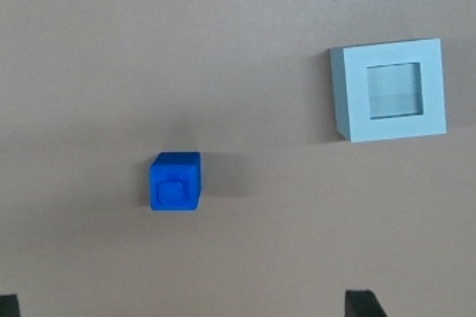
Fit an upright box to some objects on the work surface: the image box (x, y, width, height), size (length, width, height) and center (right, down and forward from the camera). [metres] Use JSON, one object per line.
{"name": "blue cube", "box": [149, 152, 53, 58], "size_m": [0.047, 0.045, 0.073], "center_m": [-0.062, 0.020, 0.573]}

